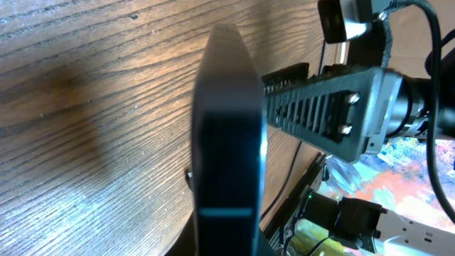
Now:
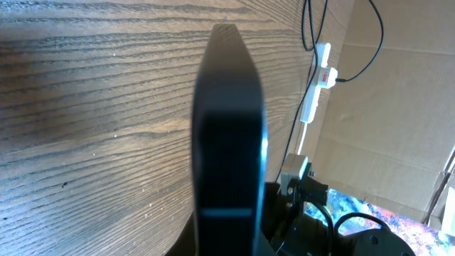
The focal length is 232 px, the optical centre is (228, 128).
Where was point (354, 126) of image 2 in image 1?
[419, 31]
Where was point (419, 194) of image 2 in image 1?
out of view
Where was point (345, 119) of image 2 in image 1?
[406, 22]
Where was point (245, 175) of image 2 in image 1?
on the gripper
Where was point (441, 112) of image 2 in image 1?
out of view
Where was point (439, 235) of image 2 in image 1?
out of view
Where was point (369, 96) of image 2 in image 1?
out of view
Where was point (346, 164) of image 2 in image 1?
hidden
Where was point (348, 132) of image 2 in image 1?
[410, 41]
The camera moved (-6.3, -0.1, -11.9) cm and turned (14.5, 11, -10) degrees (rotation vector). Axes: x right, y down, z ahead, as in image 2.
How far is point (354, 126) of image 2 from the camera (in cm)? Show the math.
Same point in image 1: (419, 31)
Lens distortion: small
With the camera's turn undone = (419, 31) rotated by (-14.5, -11, 10) degrees = (353, 127)
Disparity in x = 353 - 354 = -1 px, too small to triangulate
Estimated depth ≈ 91.2 cm
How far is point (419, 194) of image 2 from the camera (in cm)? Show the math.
Same point in image 1: out of view, so can't triangulate
Estimated depth ≈ 83.1 cm
